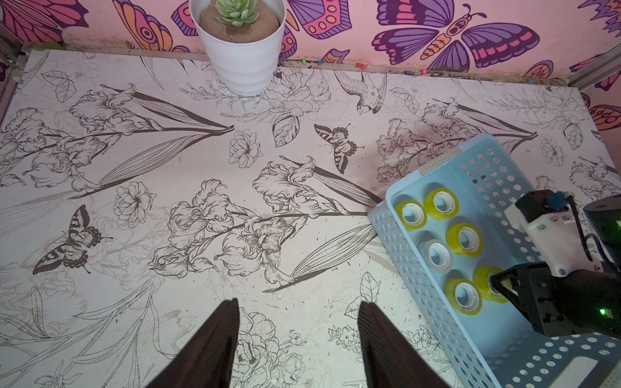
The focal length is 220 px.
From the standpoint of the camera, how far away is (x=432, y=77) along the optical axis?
457 millimetres

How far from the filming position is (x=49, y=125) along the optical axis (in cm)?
33.7

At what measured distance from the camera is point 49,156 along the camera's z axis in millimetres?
323

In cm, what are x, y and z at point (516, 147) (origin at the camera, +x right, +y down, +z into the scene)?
(42.8, -7.9, 43.0)

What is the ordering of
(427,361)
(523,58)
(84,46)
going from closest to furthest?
(427,361), (84,46), (523,58)

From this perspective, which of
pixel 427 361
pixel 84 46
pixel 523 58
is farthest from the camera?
pixel 523 58

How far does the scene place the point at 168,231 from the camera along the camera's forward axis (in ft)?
1.02

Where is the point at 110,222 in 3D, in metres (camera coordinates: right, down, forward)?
(-0.267, 0.043, 0.307)

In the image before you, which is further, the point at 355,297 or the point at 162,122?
the point at 162,122

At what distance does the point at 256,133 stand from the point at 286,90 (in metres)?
0.10

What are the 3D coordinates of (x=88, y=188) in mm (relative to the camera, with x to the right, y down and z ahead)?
(-308, -2, 317)

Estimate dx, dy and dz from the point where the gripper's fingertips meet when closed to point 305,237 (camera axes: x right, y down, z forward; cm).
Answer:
(0.7, 1.7, 23.7)

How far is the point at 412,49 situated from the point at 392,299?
1.423 feet

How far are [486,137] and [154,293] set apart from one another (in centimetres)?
50.9

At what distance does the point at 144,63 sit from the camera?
388mm

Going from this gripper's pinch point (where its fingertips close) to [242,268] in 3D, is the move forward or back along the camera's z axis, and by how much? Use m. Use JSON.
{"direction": "forward", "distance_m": 0.214}

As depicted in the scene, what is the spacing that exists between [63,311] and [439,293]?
0.46 meters

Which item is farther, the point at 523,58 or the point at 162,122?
the point at 523,58

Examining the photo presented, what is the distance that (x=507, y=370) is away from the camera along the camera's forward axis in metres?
0.31

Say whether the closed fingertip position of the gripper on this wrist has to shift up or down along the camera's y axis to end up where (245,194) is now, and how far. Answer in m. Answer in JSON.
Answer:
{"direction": "up", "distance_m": 0.044}

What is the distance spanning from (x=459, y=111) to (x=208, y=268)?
53.2 cm

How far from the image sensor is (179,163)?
0.34 metres

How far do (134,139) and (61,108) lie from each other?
12.8 cm

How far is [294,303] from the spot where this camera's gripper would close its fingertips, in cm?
23.0

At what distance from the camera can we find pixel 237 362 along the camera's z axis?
277 mm

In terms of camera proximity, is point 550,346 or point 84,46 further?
point 84,46

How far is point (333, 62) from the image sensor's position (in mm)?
454
